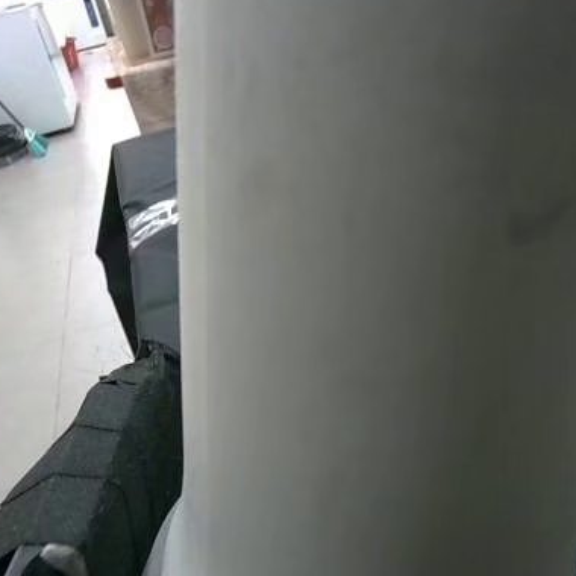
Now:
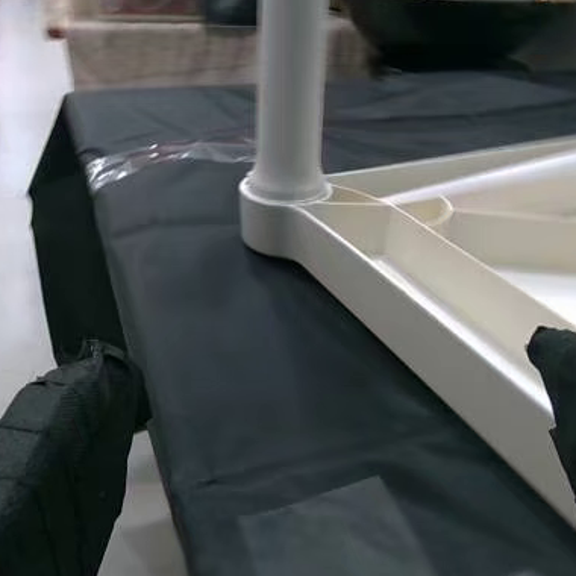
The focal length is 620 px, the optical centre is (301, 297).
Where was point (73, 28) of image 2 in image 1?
[129, 73]
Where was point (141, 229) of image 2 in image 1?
[171, 293]
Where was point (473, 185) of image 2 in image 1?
hidden
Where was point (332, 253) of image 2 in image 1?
hidden
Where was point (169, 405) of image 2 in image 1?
hidden
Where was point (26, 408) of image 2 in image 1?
on the gripper
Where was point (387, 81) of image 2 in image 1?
hidden
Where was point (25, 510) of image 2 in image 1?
on the gripper
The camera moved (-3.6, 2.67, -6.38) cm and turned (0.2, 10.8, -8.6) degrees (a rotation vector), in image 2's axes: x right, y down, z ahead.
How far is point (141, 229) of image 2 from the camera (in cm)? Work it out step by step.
Match in image 1: (171, 293)
Lens distortion: small
With the camera's turn undone = (171, 293) rotated by (-0.2, -10.8, 8.6) degrees = (45, 265)
Shift in x = 45 - 141 = -96 px
Pixels from centre = 45 - 301 = -256 px
Depth = (focal length * move right - pixels from centre * move ahead) / shift = (620 * (-3.6) - (-256) * (-6.38)) / (-96) = (-2232 - 1633.28) / (-96) = -3865.28 / (-96) = 40.3 cm
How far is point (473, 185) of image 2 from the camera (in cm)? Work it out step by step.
Match in image 1: hidden, so can't triangulate
Depth by eye ≈ 39.9 cm
